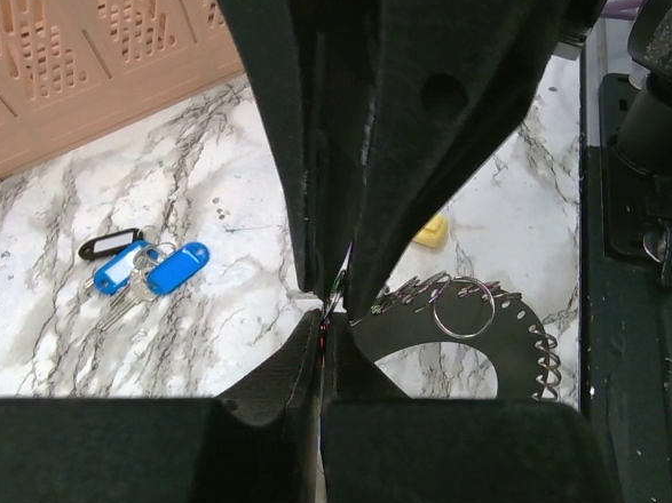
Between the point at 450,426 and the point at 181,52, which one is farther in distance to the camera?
the point at 181,52

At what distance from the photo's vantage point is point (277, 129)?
3.70 inches

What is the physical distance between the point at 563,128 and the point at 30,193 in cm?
45.4

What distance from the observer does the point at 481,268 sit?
303mm

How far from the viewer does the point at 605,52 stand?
42.5cm

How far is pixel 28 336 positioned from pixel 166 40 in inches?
10.43

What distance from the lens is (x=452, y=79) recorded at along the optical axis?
0.066 m

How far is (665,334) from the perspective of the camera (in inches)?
10.35

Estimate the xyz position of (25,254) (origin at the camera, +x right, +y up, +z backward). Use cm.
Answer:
(-23.9, -0.2, -34.9)

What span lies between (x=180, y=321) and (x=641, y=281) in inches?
12.04

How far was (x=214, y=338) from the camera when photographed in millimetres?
292

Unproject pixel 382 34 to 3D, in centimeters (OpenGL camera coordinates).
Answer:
(0.7, 3.2, -6.7)

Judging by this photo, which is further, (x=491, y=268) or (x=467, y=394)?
(x=491, y=268)

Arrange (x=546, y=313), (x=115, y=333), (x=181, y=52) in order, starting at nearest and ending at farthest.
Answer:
(x=546, y=313), (x=115, y=333), (x=181, y=52)

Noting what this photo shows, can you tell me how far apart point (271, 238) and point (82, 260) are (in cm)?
14.4

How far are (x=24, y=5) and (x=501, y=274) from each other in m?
0.386

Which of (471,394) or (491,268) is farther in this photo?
(491,268)

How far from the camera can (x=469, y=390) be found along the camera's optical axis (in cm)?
25.6

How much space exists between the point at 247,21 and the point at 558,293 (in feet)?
0.887

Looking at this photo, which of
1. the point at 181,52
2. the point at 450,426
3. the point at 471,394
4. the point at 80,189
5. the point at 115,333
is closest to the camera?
the point at 450,426

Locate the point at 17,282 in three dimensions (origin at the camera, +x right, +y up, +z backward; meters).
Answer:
(-0.235, -0.023, -0.334)

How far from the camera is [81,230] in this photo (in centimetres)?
35.8

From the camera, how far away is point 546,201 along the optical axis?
0.330 metres
